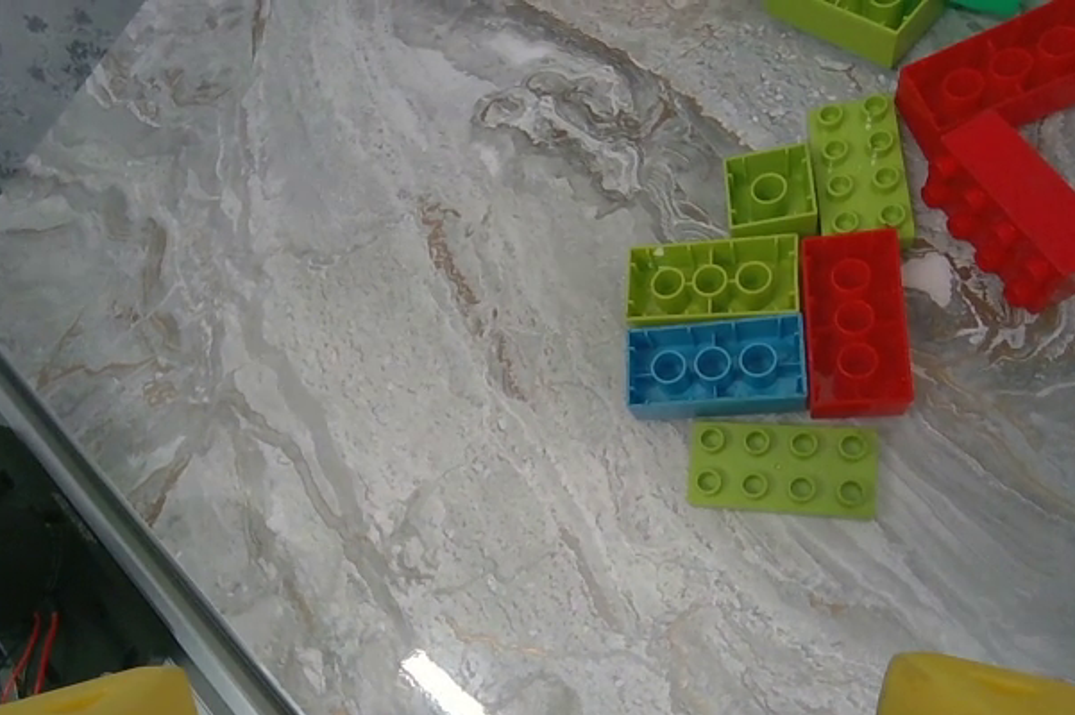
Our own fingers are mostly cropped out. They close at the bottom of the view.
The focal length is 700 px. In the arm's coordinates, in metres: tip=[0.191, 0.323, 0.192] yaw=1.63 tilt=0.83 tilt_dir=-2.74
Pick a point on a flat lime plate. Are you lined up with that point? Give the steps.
Flat lime plate: at (786, 469)
Going straight down, the gripper lands at: (706, 671)
Gap right in the picture ~ 0.036 m
Gap up in the picture ~ 0.068 m
Picture right, in the arm's axes = (cos(yaw), sin(yaw)) = (cos(1.63), sin(1.63)) = (-0.059, 0.998)
Picture up, in the arm's axes = (-sin(yaw), cos(yaw)) = (-0.998, -0.059)
Move = gap right * picture right + gap up * picture up = 0.036 * (-0.059, 0.998) + 0.068 * (-0.998, -0.059) = (-0.070, 0.032) m
Target = tip + move = (0.191, 0.323) + (-0.070, 0.032) = (0.121, 0.355) m
Length of the move = sqrt((-0.070)**2 + 0.032**2) = 0.077 m
Lined up (within 0.02 m)? 0.077 >= 0.02, so no
